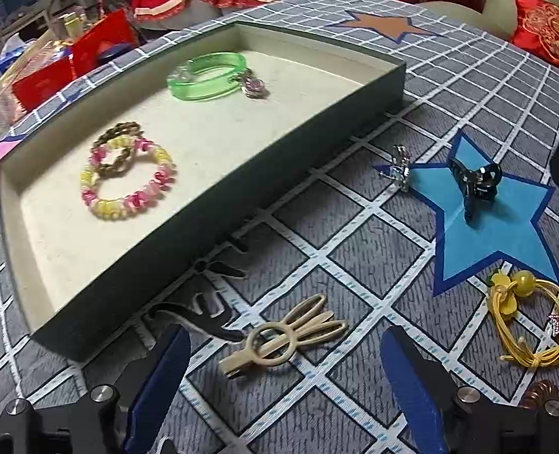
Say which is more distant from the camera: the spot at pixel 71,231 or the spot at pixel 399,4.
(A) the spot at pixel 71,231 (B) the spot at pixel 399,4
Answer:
B
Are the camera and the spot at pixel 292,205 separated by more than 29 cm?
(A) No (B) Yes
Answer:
A
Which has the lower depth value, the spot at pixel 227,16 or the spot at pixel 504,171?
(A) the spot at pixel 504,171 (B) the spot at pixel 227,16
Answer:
A
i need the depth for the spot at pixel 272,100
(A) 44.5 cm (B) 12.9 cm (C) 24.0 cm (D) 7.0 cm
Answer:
C
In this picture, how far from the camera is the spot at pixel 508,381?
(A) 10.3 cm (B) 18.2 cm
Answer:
A
